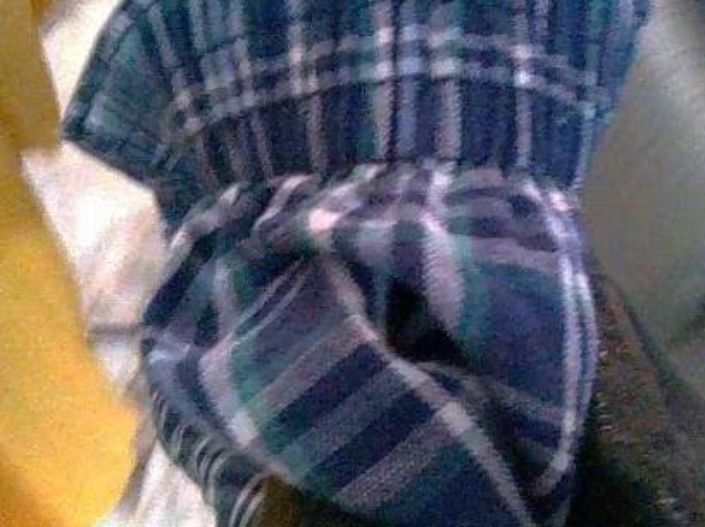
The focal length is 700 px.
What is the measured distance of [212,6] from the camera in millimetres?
72

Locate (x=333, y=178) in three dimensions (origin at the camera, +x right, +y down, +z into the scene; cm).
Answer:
(-0.2, -0.9, 7.1)

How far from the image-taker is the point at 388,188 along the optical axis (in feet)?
0.217

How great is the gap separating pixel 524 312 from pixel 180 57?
0.045 metres

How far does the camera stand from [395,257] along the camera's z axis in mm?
58

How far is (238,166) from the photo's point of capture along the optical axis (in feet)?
0.247

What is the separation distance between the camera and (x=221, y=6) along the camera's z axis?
71 millimetres

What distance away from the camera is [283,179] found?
2.87 inches

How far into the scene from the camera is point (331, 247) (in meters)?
0.061

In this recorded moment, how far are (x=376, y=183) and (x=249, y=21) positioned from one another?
0.021 meters

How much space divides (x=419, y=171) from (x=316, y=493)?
0.101 feet

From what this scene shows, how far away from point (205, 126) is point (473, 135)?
0.029 metres

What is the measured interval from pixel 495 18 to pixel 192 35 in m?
0.031

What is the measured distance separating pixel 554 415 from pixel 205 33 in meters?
0.051

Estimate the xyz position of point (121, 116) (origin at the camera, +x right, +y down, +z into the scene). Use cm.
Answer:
(-2.6, -1.7, 8.4)

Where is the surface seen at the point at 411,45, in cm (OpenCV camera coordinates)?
(0.6, -2.1, 6.8)

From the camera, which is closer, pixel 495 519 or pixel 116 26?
pixel 495 519

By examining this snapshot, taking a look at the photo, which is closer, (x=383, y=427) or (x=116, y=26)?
(x=383, y=427)

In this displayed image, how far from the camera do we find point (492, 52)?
0.221ft

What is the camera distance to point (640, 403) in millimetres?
59
